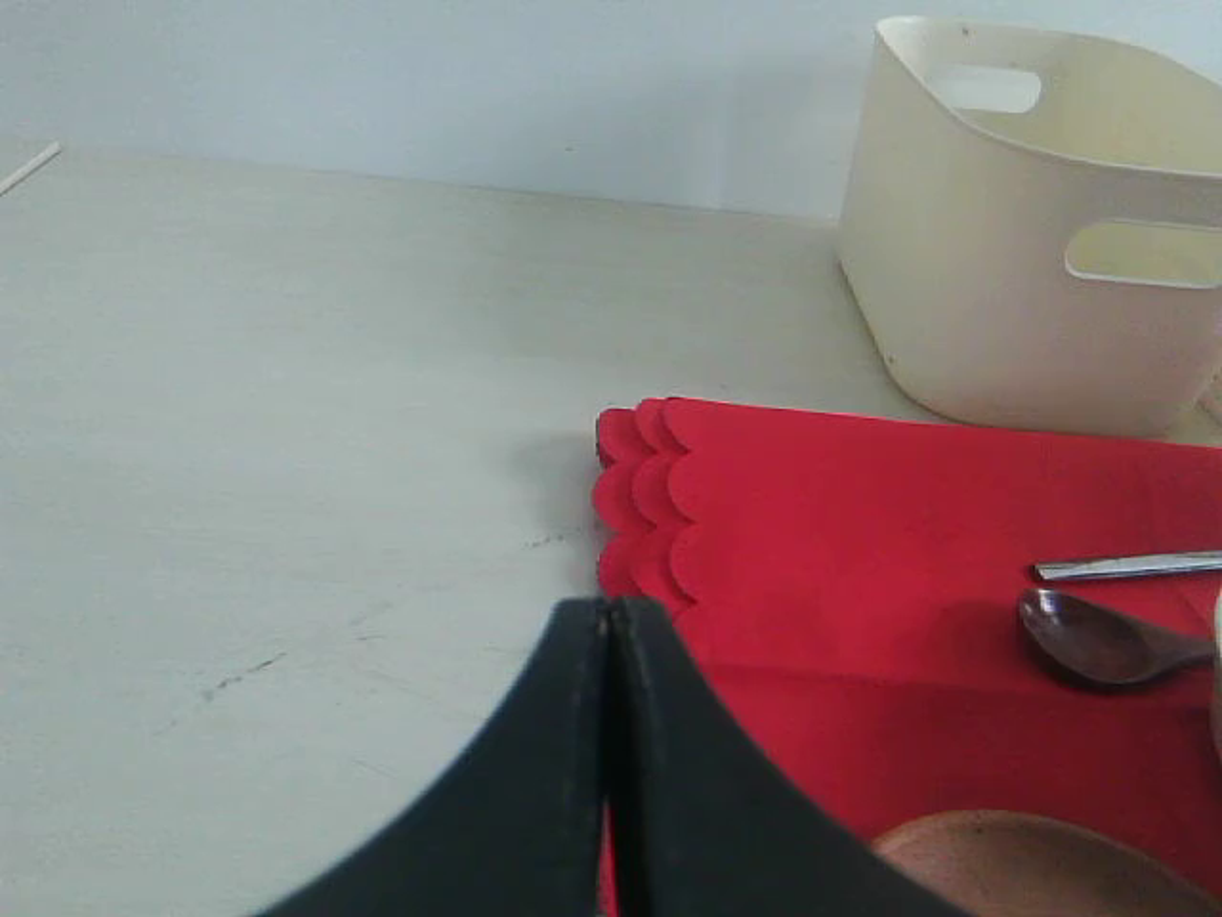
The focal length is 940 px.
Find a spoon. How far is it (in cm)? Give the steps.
Pixel: (1096, 644)
Endpoints: (1021, 621), (1174, 670)
Apparent size = sqrt((1174 - 1021)**2 + (670 - 621)**2) = 161 px
Real size ~ 5.8 cm
Distance from the camera = focal length * real size / apparent size = 940 * 5.8 / 161 = 33.9 cm
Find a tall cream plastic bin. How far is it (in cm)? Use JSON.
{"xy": [1033, 247], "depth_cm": 40.7}
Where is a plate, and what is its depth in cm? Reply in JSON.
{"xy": [999, 864], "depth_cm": 27.7}
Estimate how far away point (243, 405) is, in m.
0.440
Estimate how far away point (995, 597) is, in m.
0.374
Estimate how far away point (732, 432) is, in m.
0.407
